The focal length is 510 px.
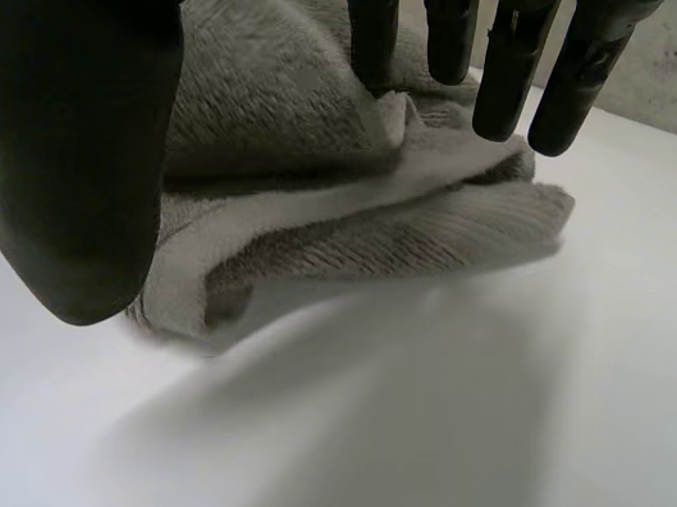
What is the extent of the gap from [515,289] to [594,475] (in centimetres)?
10.7

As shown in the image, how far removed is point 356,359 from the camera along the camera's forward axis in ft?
0.80

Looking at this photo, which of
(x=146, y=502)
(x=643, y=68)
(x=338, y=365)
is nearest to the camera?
(x=146, y=502)

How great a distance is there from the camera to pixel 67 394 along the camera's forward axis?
214mm

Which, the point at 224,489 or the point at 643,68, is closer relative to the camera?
the point at 224,489

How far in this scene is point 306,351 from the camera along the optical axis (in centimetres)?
24.3

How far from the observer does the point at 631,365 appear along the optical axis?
0.843ft

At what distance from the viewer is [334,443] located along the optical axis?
21.2 cm

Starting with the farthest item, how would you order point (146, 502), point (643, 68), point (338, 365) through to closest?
point (643, 68) > point (338, 365) > point (146, 502)

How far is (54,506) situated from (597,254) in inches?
12.50

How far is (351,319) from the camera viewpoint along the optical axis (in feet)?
0.85

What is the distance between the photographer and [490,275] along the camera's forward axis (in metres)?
0.29

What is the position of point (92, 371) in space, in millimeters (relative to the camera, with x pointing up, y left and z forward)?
(-52, 108, 225)

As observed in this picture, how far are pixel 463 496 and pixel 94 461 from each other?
0.14 meters

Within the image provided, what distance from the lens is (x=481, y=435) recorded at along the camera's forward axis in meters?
0.22

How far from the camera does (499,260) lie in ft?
0.99

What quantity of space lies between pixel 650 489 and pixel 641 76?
19.65 inches

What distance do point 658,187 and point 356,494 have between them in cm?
37.8

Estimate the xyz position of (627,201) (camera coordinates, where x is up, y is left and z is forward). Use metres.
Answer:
(0.041, -0.229, 0.389)

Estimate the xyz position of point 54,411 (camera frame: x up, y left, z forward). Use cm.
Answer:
(-6.5, 11.6, 20.8)

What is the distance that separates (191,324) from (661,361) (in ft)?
0.79

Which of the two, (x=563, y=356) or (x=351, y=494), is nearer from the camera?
(x=351, y=494)

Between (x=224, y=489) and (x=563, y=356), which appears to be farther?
(x=563, y=356)
